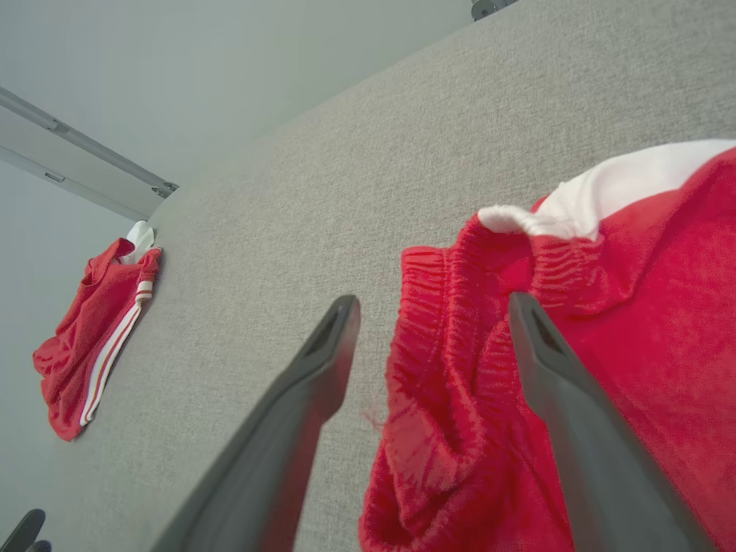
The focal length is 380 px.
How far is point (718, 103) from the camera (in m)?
0.14
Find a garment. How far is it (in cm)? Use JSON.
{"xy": [74, 355], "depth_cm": 36.2}
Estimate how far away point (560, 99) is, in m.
0.19
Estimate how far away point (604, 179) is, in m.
0.14
